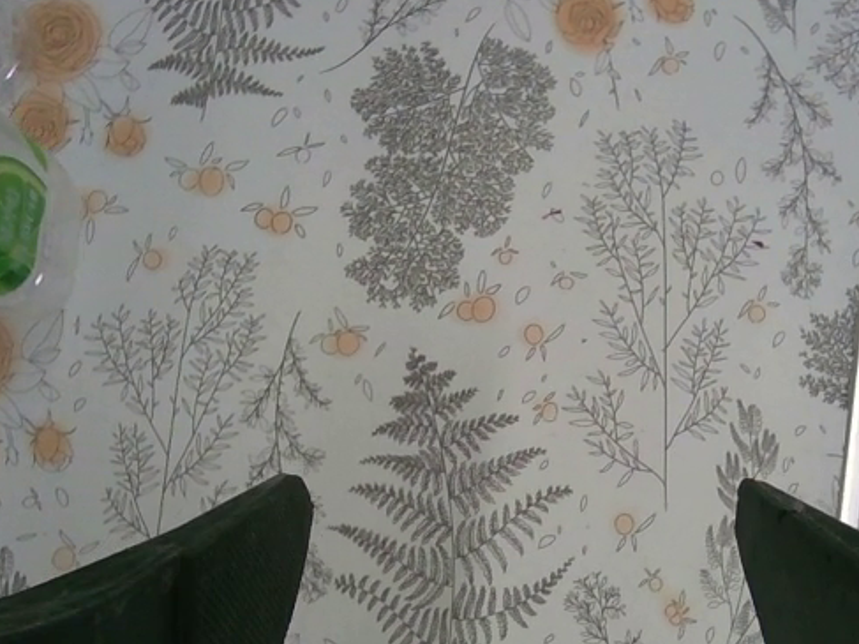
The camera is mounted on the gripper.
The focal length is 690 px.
Taken left-right from the claw, the green label at (0, 205) is located 150mm to the left.
Looking down the gripper's axis, the fingertips are behind the green label at (0, 205) by 87mm.
